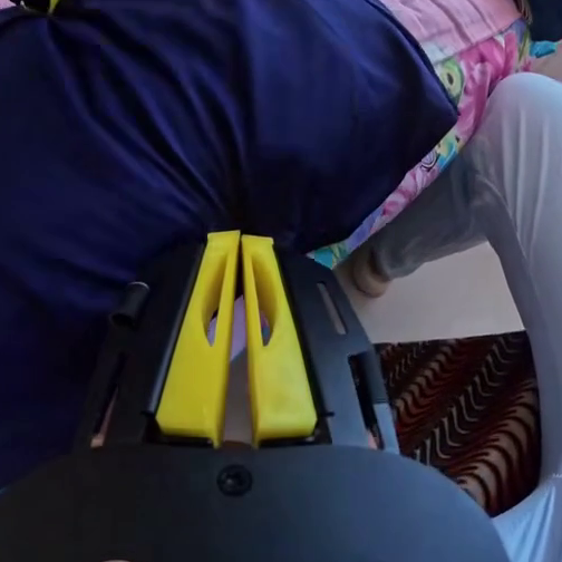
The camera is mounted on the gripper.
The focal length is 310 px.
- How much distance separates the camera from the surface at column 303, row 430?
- 67 mm
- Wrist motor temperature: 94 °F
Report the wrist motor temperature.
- The wrist motor temperature is 94 °F.
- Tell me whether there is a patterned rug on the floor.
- Yes, there is a patterned rug on the floor.
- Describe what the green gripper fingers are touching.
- The gripper fingers are yellow, not green, and they are at the edge of a piece of dark blue fabric.
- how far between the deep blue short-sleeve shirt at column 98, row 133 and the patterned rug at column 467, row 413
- 363 mm
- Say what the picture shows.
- A gripper is at the edge of a dark blue cloth lying over colourful pink-patterned fabric, with a person's leg in pale trousers and a patterned rug to the right.
